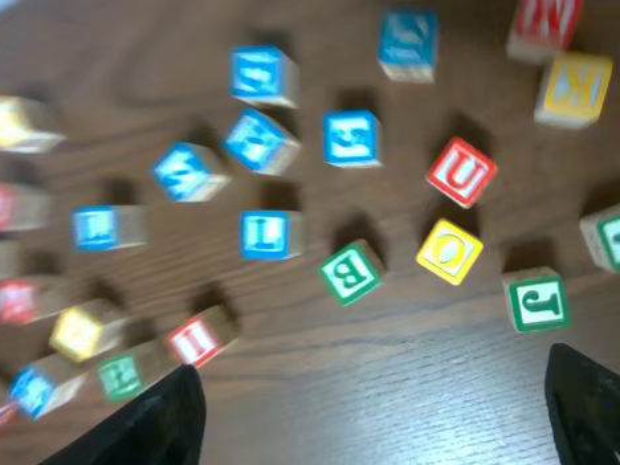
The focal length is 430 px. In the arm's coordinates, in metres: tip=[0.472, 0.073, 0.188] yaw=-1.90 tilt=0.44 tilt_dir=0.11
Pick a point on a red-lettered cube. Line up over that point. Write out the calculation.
Red-lettered cube: at (461, 174)
Spot straight below the gripper: (420, 279)
Gap right in the image: about 0.025 m
Gap up in the image: about 0.067 m
Image right, in the arm's axes = (cos(yaw), sin(yaw)) = (cos(-1.90), sin(-1.90)) = (-0.323, -0.946)
Image up, in the arm's axes = (-sin(yaw), cos(yaw)) = (0.946, -0.323)
Move = gap right * image right + gap up * image up = 0.025 * (-0.323, -0.946) + 0.067 * (0.946, -0.323) = (0.055, -0.045) m
New position = tip + move = (0.472, 0.073) + (0.055, -0.045) = (0.527, 0.028) m
Length of the move = sqrt(0.055^2 + (-0.045)^2) = 0.071 m
Lined up to begin with (within 0.02 m)? 0.071 >= 0.02, so no
